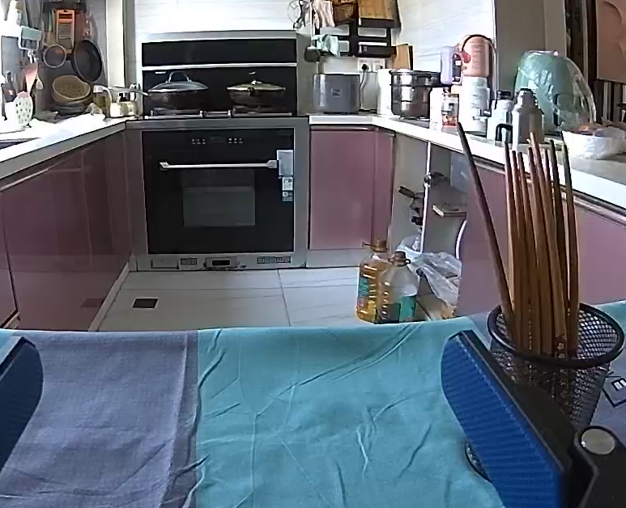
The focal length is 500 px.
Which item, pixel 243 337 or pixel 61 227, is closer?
pixel 243 337

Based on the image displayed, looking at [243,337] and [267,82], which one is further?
[267,82]

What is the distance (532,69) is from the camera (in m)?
1.61

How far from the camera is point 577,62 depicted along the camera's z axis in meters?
3.12

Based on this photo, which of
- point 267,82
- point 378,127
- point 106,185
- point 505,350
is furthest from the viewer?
point 267,82

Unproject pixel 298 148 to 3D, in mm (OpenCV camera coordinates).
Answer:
(-67, -515, 2406)

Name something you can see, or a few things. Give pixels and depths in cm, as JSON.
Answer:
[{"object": "oven", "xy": [221, 193], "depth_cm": 243.8}, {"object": "holder", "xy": [557, 363], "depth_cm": 23.9}]

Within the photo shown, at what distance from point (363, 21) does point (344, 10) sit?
5.13 inches

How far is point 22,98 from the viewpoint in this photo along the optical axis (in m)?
1.96

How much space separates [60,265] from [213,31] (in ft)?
5.75

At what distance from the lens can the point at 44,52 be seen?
7.495ft

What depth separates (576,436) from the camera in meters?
0.08

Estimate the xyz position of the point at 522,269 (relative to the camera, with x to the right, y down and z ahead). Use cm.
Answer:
(13.7, 1.3, 30.6)

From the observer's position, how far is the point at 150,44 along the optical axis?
254.1 centimetres

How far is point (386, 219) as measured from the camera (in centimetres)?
246.7

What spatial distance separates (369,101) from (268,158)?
2.447 feet

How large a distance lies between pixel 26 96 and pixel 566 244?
2364 millimetres

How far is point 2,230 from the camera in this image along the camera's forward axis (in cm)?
100.4
